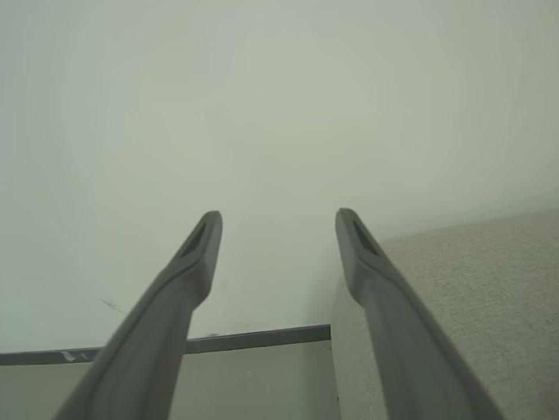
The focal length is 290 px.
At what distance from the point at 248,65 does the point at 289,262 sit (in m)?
0.329

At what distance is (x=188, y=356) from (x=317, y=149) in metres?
0.555

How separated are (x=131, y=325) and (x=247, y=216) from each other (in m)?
0.413

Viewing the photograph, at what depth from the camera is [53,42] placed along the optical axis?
34.0 cm

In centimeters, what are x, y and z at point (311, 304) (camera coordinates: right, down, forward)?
(6.5, 18.9, 58.2)

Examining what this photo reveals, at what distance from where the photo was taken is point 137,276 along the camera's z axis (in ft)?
1.791

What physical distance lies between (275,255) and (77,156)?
0.357 m

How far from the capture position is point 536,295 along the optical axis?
0.234 metres

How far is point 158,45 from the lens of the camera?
13.64 inches

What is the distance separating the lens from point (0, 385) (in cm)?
65.2

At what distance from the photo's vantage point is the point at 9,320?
0.622 m

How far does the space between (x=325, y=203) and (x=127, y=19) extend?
0.363 meters

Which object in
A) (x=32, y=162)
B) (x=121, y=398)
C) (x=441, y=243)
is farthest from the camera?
(x=32, y=162)

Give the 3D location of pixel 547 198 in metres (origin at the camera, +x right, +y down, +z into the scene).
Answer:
(0.413, -0.017, 0.451)

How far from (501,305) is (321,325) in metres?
0.428

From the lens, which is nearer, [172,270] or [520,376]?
[172,270]

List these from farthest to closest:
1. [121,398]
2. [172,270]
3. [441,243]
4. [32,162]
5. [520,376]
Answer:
[32,162] > [441,243] > [520,376] > [172,270] > [121,398]

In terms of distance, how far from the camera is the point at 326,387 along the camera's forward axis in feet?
1.812

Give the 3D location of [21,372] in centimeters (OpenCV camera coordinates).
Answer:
(-66.4, 42.0, 68.0)

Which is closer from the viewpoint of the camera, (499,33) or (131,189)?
(499,33)

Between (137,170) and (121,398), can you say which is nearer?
(121,398)

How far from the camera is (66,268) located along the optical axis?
0.535 m

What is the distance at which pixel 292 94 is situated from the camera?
378mm
